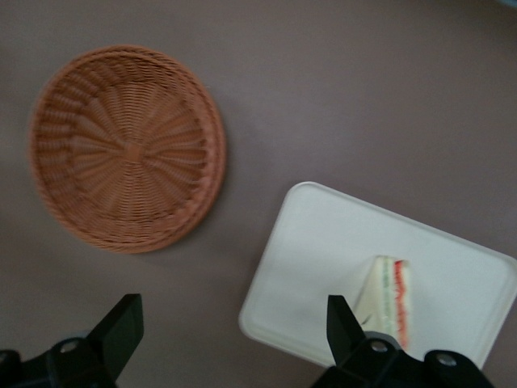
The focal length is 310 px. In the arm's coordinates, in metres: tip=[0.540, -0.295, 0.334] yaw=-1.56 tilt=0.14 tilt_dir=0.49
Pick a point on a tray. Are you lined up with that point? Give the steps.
Tray: pixel (323, 259)
Where the gripper would land: (265, 221)
Gap right in the picture ≈ 0.090 m
Gap up in the picture ≈ -0.060 m
Picture right, in the arm's axes = (cos(yaw), sin(yaw)) = (cos(-1.56), sin(-1.56)) = (0.011, -1.000)
Picture up, in the arm's axes = (-sin(yaw), cos(yaw)) = (1.000, 0.011)
Move = gap right × picture right + gap up × picture up = 0.090 × (0.011, -1.000) + (-0.060) × (1.000, 0.011) = (-0.059, -0.091) m
New position = tip + move = (0.540, -0.295) + (-0.059, -0.091) = (0.481, -0.386) m
Length of the move = √((-0.059)² + (-0.091)²) = 0.108 m
Lined up (within 0.02 m)? 0.108 ≥ 0.02, so no
